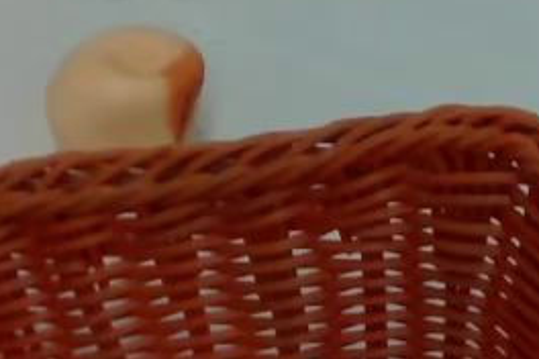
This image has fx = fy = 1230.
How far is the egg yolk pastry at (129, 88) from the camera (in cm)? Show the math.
Real span ≈ 5.1 cm
Opposite edges: (47, 88), (201, 88)
Apparent span = 201 − 47 = 154 px
Distance = focal length × real span / apparent span = 1230 × 5.1 / 154 = 40.7 cm
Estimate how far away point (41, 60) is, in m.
0.477
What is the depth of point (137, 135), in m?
0.422
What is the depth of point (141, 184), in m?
0.282
